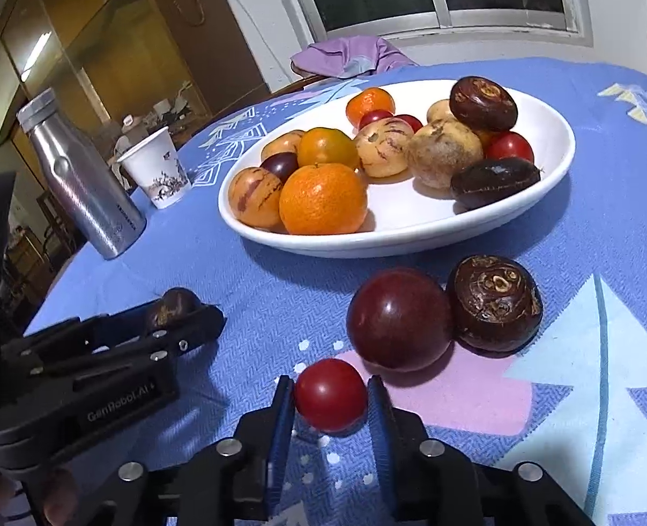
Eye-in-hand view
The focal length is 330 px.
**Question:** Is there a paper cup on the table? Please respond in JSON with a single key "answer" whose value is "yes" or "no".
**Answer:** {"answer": "yes"}

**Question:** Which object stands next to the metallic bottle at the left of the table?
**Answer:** A white paper cup

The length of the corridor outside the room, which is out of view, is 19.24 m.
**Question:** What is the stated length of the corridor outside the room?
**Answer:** The stated length of the corridor is 19.24 m.

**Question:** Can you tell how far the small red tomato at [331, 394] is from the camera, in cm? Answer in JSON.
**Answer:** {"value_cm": 10.7}

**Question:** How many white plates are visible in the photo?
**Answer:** One plate

